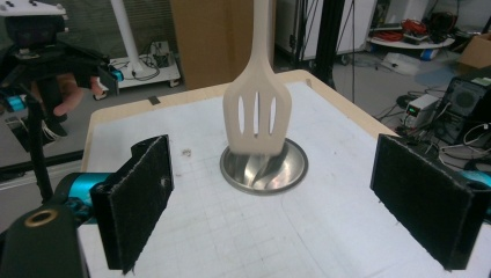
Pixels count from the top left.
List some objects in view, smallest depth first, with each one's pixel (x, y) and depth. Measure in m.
1. black computer speaker: [463, 95]; 1.332 m
2. white power supply box: [419, 111]; 1.494 m
3. brown cardboard panel: [213, 36]; 1.844 m
4. white metal stand: [136, 72]; 2.126 m

